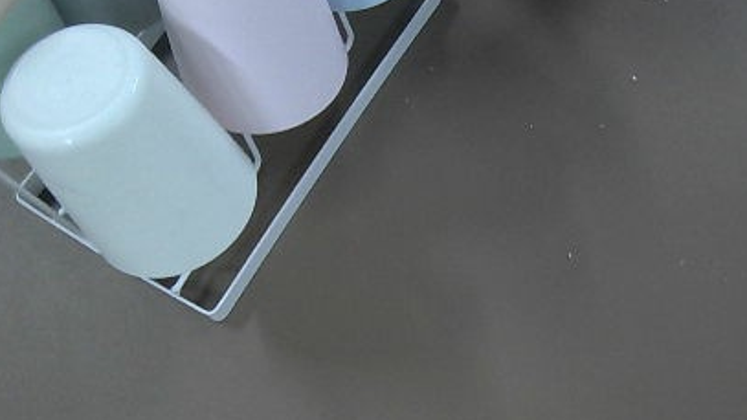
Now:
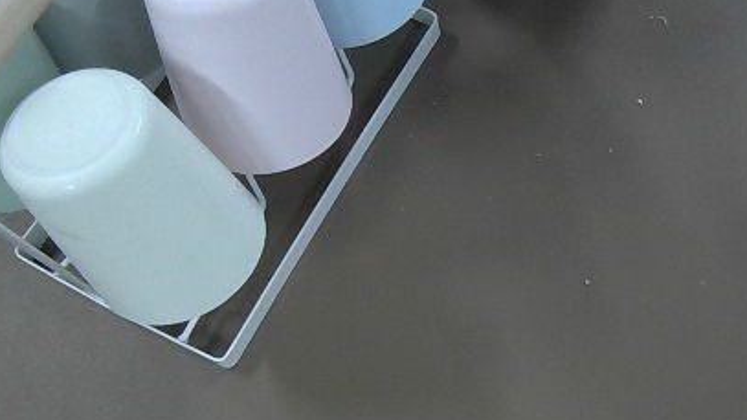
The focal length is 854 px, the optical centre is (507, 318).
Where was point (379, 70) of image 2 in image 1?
[377, 35]
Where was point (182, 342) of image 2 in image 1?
[174, 293]
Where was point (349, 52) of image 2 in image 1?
[350, 15]
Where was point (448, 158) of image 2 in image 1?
[443, 125]
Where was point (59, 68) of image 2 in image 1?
[62, 20]
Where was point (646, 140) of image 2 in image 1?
[639, 118]
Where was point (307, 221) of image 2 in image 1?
[301, 179]
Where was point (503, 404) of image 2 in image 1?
[483, 369]
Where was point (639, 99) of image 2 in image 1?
[634, 77]
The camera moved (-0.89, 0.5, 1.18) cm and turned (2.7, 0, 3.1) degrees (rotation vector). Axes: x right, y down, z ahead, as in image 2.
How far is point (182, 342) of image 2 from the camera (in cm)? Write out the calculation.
Same point in image 1: (174, 293)
Lens distortion: small
Without the rotation = (174, 293) rotated by (-2.7, 0, -3.1) degrees = (174, 351)
Parallax in y = 351 - 342 = 9 px, too small to triangulate
Estimated depth ~ 42.8 cm
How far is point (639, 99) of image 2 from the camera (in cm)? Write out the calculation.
Same point in image 1: (634, 77)
Lens distortion: small
Without the rotation = (634, 77) rotated by (-2.7, 0, -3.1) degrees = (620, 113)
Parallax in x = 620 - 639 = -19 px
Pixels from centre = 620 - 507 = 113 px
Depth = (focal length * move right - pixels from centre * move ahead) / parallax = (854 * (-0.89) - 113 * 1.18) / (-19) = (-760.06 - 133.34) / (-19) = -893.4 / (-19) = 47.0 cm
